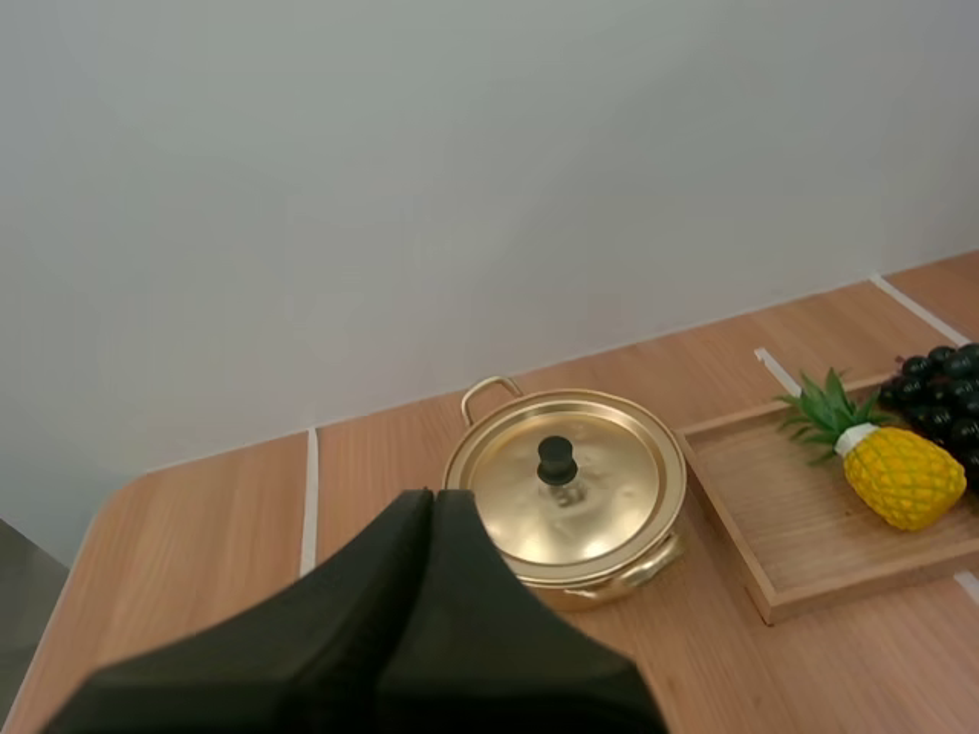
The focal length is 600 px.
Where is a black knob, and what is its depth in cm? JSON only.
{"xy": [556, 470], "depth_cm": 39.9}
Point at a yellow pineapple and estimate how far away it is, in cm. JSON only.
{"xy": [909, 480], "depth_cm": 37.4}
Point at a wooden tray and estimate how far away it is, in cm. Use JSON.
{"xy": [814, 549], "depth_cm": 40.5}
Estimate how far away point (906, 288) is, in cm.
60.6
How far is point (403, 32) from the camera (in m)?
0.401
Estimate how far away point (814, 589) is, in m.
0.370
